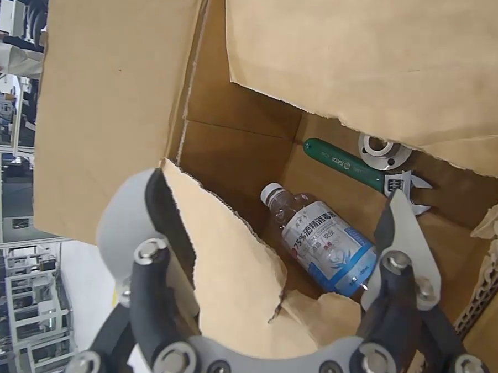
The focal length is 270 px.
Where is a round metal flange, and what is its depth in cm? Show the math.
Pixel: (382, 155)
Edges: (358, 148), (405, 161)
Span in pixels = √((405 − 358)² + (161 − 148)²) = 49 px
Real span ≈ 4.7 cm
Depth = focal length × real span / span in pixels = 270 × 4.7 / 49 = 25.9 cm
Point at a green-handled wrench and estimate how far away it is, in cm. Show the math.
Pixel: (330, 155)
Edges: (304, 150), (411, 188)
Span in pixels = √((411 − 304)² + (188 − 150)²) = 114 px
Real span ≈ 12.8 cm
Depth = focal length × real span / span in pixels = 270 × 12.8 / 114 = 30.3 cm
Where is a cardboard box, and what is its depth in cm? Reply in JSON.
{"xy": [489, 60], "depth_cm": 10.5}
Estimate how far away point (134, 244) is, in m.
0.09
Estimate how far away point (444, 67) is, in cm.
11.9
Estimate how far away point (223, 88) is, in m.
0.24
